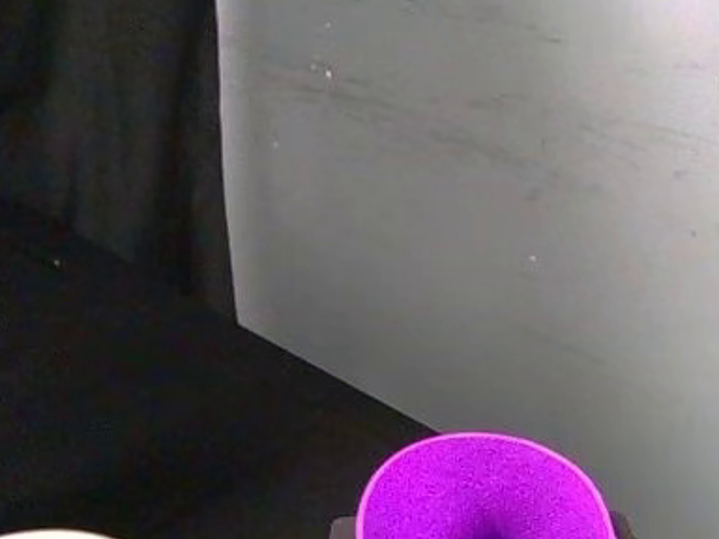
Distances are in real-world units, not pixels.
Going straight from pixel (234, 6) to pixel (470, 423) covers 637 millimetres.
In this photo, of pixel (234, 6) and pixel (126, 506), the one closer to the camera is pixel (126, 506).
The depth of pixel (34, 176) is 984 millimetres.
Between pixel (450, 206) and pixel (10, 328), the object deeper in the scene is pixel (450, 206).
The direct distance between pixel (126, 506) and pixel (10, 328) works out to 250 millimetres.
The camera depth at pixel (470, 423) is 949 millimetres.
